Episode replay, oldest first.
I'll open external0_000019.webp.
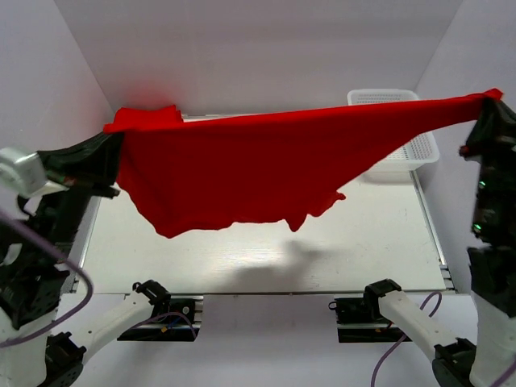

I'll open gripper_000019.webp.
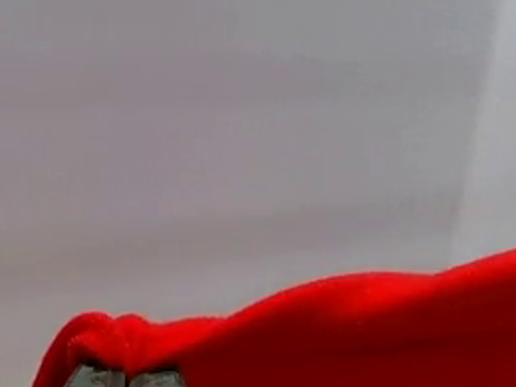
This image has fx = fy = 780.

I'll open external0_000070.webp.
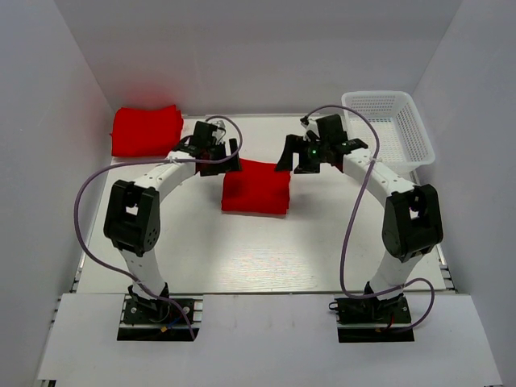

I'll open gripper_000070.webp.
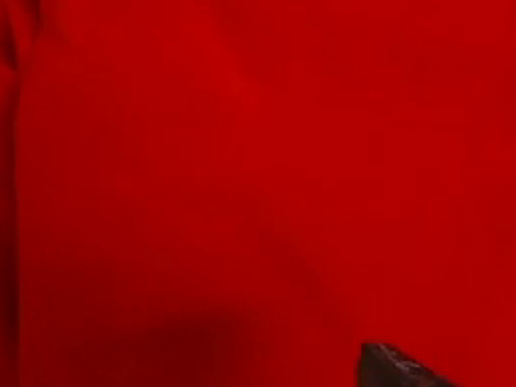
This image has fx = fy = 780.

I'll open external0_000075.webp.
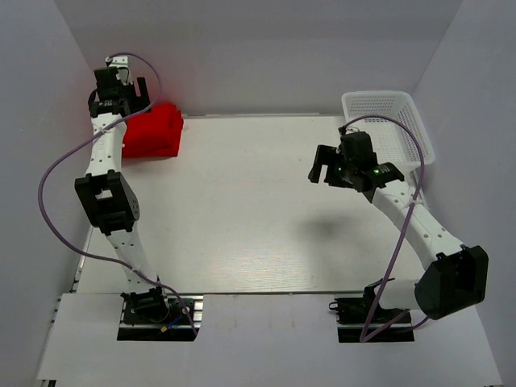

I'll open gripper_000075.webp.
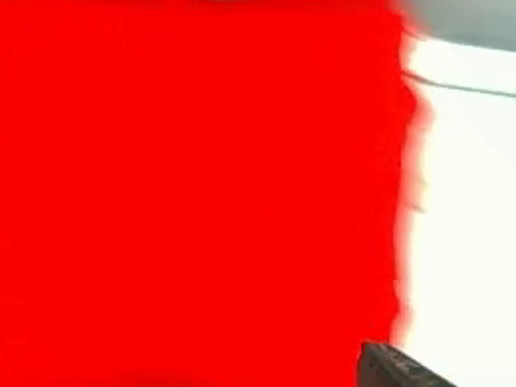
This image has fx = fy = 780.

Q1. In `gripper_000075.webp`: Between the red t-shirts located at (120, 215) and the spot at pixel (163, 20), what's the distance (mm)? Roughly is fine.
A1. ~94 millimetres

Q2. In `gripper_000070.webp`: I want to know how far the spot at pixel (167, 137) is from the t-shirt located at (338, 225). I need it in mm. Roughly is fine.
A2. ~61 millimetres

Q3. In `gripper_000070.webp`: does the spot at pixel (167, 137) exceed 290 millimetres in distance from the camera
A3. no

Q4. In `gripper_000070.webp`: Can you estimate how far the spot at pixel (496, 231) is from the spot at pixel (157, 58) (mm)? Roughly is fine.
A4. ~129 millimetres

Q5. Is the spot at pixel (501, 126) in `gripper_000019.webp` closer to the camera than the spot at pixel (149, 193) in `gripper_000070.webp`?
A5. no

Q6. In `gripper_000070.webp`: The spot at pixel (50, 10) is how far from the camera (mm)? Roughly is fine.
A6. ~183 millimetres

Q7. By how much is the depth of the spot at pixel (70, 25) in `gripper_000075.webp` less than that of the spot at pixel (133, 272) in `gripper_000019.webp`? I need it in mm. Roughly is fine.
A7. 548 millimetres

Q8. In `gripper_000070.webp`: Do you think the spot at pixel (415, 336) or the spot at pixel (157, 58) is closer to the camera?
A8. the spot at pixel (157, 58)

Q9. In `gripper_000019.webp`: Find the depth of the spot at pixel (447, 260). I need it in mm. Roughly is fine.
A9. ~1200 millimetres

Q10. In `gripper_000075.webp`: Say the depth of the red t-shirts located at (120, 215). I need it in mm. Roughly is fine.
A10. ~330 millimetres

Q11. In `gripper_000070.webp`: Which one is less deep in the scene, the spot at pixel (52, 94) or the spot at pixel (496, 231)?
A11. the spot at pixel (52, 94)

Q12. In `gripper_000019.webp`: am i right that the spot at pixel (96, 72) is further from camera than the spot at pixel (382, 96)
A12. no

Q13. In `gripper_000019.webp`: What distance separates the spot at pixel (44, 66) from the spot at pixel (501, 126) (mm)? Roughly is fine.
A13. ~639 millimetres

